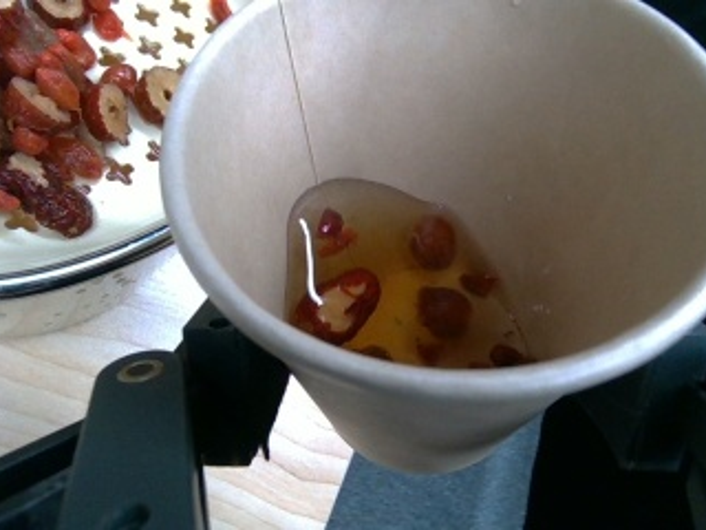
Input: The spot at pixel [159, 341] or the spot at pixel [58, 422]: which one is farther away from the camera?
A) the spot at pixel [159, 341]
B) the spot at pixel [58, 422]
Output: A) the spot at pixel [159, 341]
Input: Distance of the spot at pixel [45, 142] relative to the spot at pixel [155, 330]?
A) 12.6 cm
B) 6.3 cm
Output: A) 12.6 cm
Input: Which one's nearer, the spot at pixel [109, 32] or the spot at pixel [296, 398]?
A) the spot at pixel [109, 32]
B) the spot at pixel [296, 398]
Output: A) the spot at pixel [109, 32]
Input: What is the direct line distance between the spot at pixel [58, 422] and the spot at pixel [296, 398]?
A) 5.3 cm
B) 10.4 cm
Output: B) 10.4 cm
